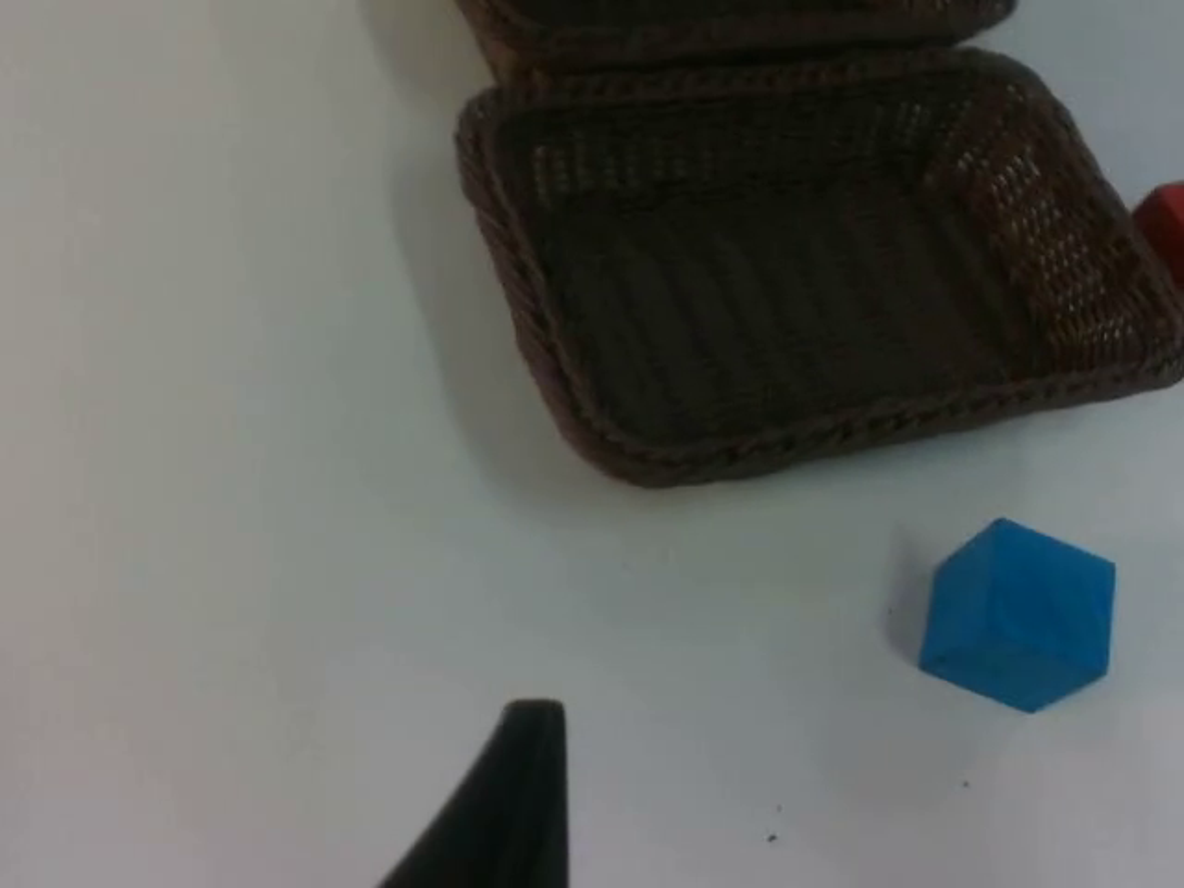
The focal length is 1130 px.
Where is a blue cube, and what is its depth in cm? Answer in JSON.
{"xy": [1016, 615], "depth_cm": 41.3}
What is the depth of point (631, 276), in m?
0.500
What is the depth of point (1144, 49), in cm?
70.4
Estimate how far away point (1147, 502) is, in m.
0.519
